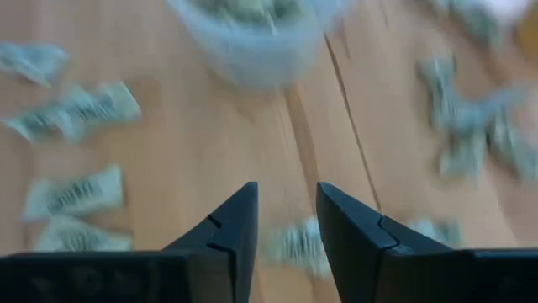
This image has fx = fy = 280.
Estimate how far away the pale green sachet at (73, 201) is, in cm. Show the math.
Actual size ~ 2.3 cm
Edges: (69, 181), (76, 215)
Apparent size = sqrt((76 - 69)**2 + (215 - 181)**2) = 35 px
Distance from the camera = focal length * actual size / apparent size = 280 * 2.3 / 35 = 18.4 cm
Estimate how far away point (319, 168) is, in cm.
19.2
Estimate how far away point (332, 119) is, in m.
0.202
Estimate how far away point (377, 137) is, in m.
0.200
